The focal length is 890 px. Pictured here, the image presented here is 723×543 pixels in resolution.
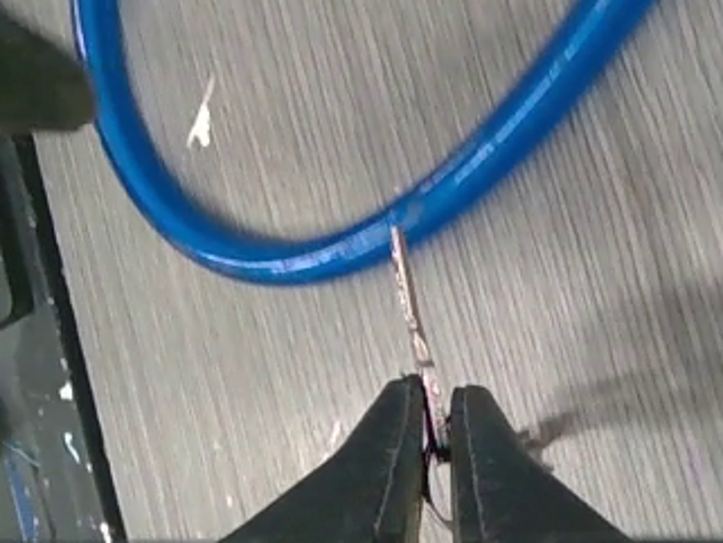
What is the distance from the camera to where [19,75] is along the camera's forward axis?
13.8cm

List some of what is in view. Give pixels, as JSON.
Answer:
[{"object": "small silver key", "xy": [411, 305]}, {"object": "blue cable lock", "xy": [417, 208]}]

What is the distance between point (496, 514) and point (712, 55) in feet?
0.342

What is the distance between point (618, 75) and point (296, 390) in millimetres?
125

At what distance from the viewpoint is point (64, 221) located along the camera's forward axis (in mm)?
329

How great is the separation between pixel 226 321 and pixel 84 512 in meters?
0.124

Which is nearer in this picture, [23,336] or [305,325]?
[305,325]

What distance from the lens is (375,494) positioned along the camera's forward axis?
9.6 centimetres

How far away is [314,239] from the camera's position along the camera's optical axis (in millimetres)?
235

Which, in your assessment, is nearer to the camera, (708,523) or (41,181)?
(708,523)

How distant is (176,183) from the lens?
0.276 metres

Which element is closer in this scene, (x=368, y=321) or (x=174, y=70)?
(x=368, y=321)

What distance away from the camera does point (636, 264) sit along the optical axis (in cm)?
16.9

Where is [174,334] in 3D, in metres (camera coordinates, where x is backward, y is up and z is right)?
(-0.287, -0.020, -0.059)

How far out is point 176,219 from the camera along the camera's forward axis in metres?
0.270

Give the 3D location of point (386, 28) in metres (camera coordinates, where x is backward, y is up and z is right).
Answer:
(-0.209, 0.057, 0.006)

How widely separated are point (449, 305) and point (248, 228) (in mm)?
74

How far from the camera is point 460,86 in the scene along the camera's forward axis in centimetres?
19.5
